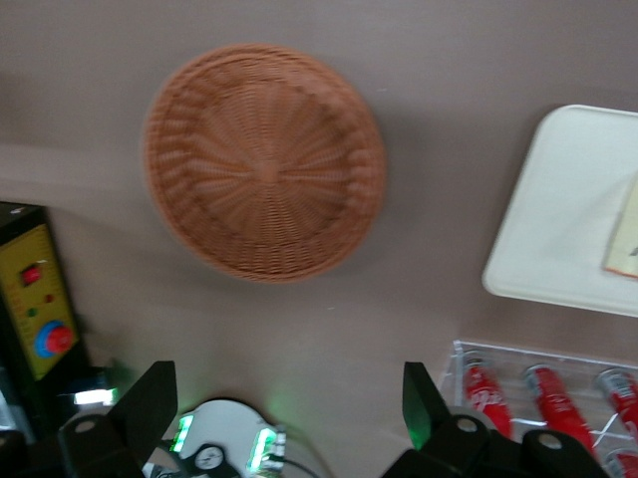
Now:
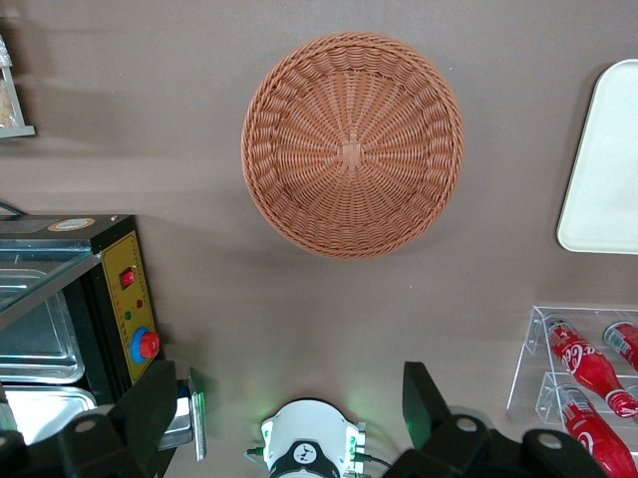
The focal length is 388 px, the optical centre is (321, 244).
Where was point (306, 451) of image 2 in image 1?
[211, 456]
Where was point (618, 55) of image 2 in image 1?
[566, 97]
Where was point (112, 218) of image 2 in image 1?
[14, 211]
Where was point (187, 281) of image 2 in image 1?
[105, 277]
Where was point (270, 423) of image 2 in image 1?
[189, 417]
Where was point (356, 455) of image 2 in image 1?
[270, 456]
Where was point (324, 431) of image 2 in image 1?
[236, 434]
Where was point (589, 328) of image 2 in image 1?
[509, 367]
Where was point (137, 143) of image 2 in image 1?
[42, 133]
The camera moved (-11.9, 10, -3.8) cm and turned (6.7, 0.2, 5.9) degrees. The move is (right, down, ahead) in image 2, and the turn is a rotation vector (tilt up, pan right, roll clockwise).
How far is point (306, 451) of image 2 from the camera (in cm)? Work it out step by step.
In image 1: (211, 456)
Lens distortion: small
Without the rotation = (211, 456) rotated by (-6.7, -0.2, -5.9) degrees = (228, 531)
Shift in y = 531 - 451 = 80 px
Pixels from centre = 531 - 244 = 287 px
Depth = (focal length * move down - pixels from centre * move ahead) / shift = (388 * 10 - 287 * (-3.8)) / 80 = (3880 - (-1090.6)) / 80 = 4970.6 / 80 = 62.1 cm
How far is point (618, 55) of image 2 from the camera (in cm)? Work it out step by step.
In image 1: (566, 97)
Lens distortion: small
Without the rotation = (566, 97) rotated by (-6.7, -0.2, -5.9) degrees = (541, 124)
Shift in x = 541 - 618 = -77 px
Pixels from centre = 541 - 321 = 220 px
Depth = (focal length * move right - pixels from centre * move ahead) / shift = (388 * (-11.9) - 220 * (-3.8)) / (-77) = (-4617.2 - (-836)) / (-77) = -3781.2 / (-77) = 49.1 cm
